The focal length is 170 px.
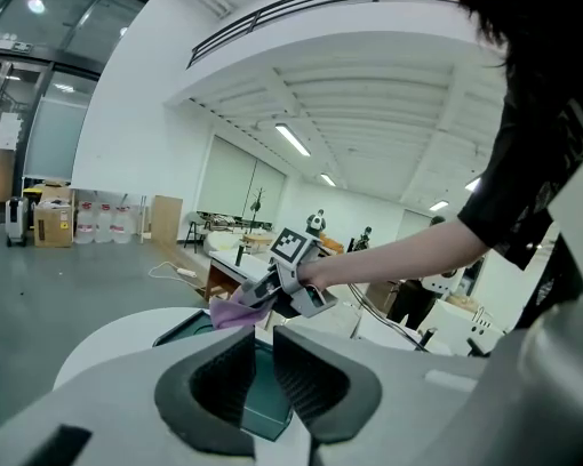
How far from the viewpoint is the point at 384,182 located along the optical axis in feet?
14.637

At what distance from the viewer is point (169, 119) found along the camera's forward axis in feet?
7.602

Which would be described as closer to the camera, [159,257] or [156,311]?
[156,311]

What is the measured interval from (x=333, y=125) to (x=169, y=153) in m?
2.925

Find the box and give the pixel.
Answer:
(262, 411)

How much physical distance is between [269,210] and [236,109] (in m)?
2.897

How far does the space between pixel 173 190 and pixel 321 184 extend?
391.6cm

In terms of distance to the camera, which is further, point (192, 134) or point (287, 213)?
point (287, 213)

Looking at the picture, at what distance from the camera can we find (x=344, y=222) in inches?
192.35

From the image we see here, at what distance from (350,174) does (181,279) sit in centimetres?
476.6

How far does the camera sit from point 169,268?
5.585 feet

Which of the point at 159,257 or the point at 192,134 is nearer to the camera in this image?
the point at 159,257

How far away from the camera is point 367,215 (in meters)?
4.830

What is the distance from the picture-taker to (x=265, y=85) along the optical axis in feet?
5.600

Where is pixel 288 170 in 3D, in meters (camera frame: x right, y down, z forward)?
(-0.059, -1.886, 5.108)

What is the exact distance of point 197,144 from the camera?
2989mm

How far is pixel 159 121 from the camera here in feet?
7.143

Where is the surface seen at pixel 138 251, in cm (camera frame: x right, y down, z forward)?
(-200.3, 23.3, 175.3)

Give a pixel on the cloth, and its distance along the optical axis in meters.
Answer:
(234, 313), 0.293 meters
